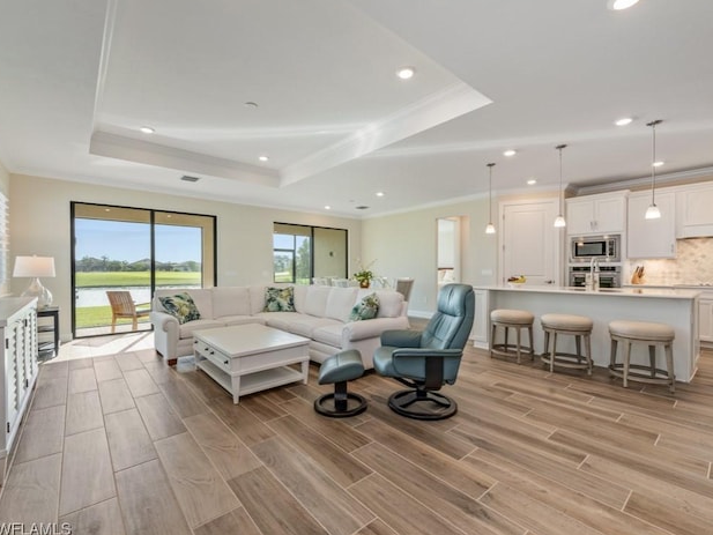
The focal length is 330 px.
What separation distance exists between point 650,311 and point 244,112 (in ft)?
16.2

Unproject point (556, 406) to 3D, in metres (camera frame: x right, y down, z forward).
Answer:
(1.74, 1.21, 2.89)

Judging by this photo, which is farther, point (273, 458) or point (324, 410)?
point (324, 410)

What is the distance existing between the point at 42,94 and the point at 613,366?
613 centimetres

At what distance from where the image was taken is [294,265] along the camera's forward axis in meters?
8.42

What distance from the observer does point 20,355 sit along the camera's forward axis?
8.29ft

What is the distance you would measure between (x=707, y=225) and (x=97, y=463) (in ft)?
24.4

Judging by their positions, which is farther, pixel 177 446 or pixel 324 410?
pixel 324 410

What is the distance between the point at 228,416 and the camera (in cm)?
266

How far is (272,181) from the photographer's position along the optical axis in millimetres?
5858

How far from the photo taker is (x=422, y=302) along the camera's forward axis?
25.6ft

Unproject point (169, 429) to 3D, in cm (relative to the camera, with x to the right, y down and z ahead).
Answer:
(-141, 121, 244)

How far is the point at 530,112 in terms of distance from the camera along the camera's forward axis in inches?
122

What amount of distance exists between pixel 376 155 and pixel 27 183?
5.19 m

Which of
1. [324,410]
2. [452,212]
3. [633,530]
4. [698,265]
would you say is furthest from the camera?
[452,212]

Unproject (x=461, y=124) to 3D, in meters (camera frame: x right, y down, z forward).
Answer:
(1.06, -1.44, 3.32)

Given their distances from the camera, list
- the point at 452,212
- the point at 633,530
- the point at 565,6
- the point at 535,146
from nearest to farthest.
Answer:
the point at 633,530 < the point at 565,6 < the point at 535,146 < the point at 452,212

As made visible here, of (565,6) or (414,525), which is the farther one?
(565,6)

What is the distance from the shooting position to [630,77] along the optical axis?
2522 millimetres

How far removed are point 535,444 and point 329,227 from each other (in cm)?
718

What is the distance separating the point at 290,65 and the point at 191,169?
296 centimetres

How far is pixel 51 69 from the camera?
2357 mm

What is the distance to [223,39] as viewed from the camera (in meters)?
2.39
